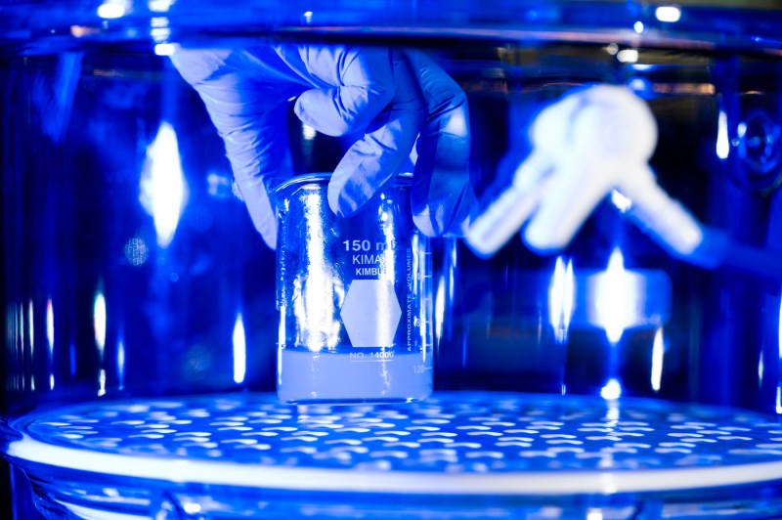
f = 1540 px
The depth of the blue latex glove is 20.6 in.
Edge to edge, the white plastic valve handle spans 2.4 in.
